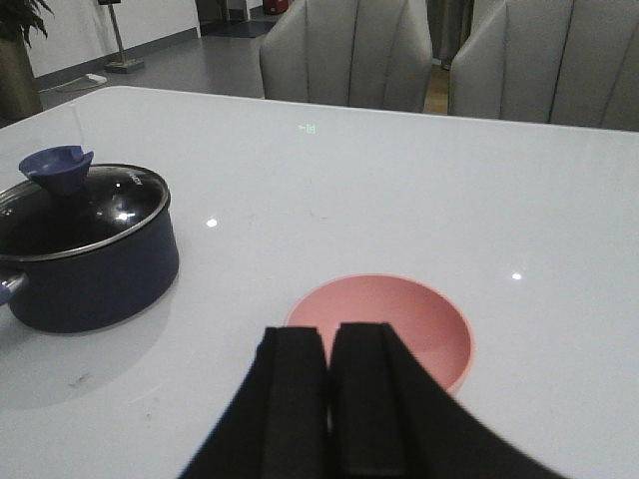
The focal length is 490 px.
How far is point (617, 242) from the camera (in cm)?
52.8
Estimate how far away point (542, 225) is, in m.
0.56
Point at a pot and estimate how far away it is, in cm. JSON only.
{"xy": [90, 249], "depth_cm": 39.9}
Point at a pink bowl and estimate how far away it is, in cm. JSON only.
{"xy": [431, 326], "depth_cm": 38.6}
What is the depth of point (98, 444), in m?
0.35
